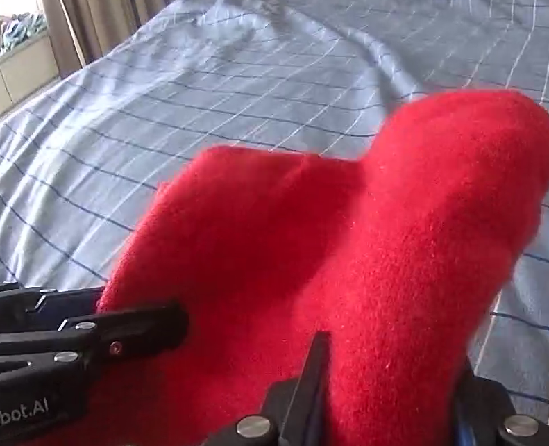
(1) Let me know the depth of the spot at [137, 433].
Solution: roughly 5.2 inches
(2) What's the depth to the spot at [533, 296]?
Solution: roughly 8.7 inches
(3) How far apart are the spot at [500, 327] and the spot at [404, 319] in real space, point to point?
Solution: roughly 6.5 inches
(4) Give me the depth of the spot at [500, 327].
Solution: roughly 8.4 inches
(5) Say which is more distant from the camera: the spot at [404, 319] or the spot at [215, 399].
Solution: the spot at [215, 399]
(6) Checking: how far is the spot at [137, 433] from the spot at [215, 399]?
Solution: roughly 1.3 inches
